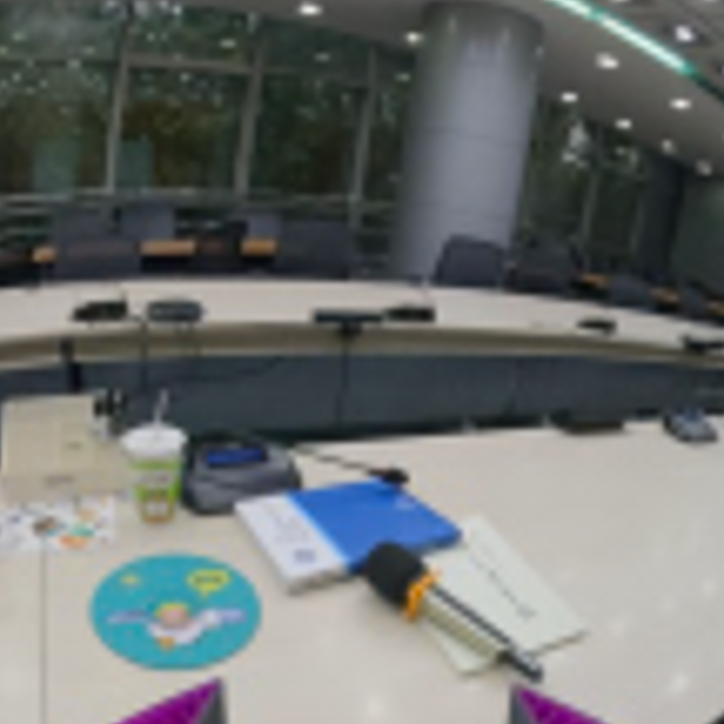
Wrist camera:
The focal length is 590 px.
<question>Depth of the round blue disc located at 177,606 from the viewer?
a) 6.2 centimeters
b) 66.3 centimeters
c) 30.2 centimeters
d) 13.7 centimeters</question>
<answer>b</answer>
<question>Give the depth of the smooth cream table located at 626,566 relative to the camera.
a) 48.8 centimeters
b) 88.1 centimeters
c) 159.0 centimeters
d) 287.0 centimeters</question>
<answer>b</answer>
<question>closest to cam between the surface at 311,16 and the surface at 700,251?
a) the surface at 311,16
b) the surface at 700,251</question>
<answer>a</answer>
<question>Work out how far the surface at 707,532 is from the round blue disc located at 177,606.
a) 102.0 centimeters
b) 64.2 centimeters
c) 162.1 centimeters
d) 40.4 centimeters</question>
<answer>a</answer>
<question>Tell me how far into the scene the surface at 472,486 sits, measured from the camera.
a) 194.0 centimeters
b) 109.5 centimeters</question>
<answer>b</answer>
